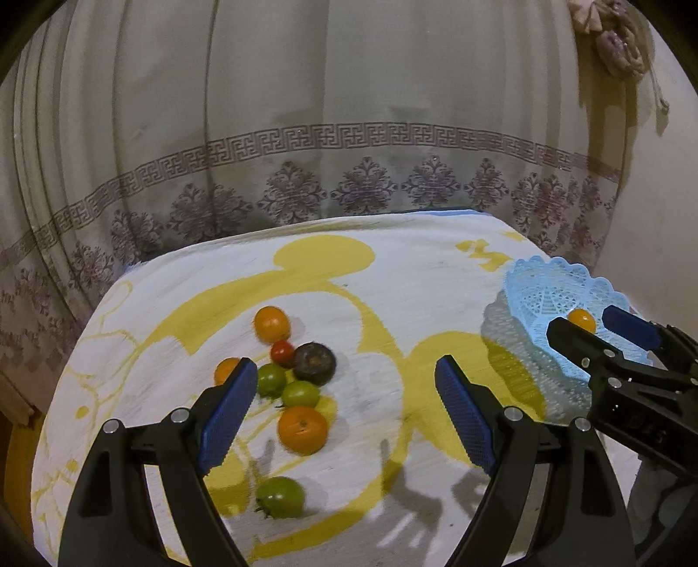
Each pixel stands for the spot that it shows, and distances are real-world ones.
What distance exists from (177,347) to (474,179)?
0.660m

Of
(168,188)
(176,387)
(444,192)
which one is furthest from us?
(444,192)

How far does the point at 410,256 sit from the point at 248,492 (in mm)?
358

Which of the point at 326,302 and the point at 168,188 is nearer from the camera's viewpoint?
the point at 326,302

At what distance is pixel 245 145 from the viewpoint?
0.403 metres

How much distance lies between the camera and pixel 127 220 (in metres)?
0.408

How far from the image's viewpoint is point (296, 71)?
34.9 cm

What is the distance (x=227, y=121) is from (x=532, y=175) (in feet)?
2.052

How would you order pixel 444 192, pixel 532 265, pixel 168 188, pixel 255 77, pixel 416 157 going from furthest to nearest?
pixel 444 192 > pixel 416 157 > pixel 168 188 > pixel 255 77 > pixel 532 265

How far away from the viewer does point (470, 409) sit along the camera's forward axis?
0.253ft

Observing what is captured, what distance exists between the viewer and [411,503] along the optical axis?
5.74 inches

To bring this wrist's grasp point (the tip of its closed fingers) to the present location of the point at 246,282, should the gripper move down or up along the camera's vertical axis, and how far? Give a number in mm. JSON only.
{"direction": "up", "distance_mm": 42}

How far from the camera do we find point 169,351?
252 mm

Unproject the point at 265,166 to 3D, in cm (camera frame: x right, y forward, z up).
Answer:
(-14.9, 44.8, 22.5)

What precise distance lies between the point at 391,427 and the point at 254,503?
5.03 inches

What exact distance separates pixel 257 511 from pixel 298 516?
31mm

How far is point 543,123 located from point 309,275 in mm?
604

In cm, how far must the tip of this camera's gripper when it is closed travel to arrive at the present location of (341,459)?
10.9

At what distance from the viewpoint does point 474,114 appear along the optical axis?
44.6cm

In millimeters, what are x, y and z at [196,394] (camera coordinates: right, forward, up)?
(-144, 216, -102)

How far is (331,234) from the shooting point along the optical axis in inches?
18.13

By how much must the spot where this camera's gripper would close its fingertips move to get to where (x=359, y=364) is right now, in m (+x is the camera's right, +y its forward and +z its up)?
(0.013, 0.122, -0.039)

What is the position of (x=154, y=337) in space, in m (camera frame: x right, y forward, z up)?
(-0.236, 0.266, -0.060)

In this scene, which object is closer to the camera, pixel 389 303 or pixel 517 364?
pixel 517 364

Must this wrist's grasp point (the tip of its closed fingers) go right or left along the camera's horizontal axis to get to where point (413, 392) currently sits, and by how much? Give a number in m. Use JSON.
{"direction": "right", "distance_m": 0.061}

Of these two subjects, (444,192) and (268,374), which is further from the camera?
(444,192)

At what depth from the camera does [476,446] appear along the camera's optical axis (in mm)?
69
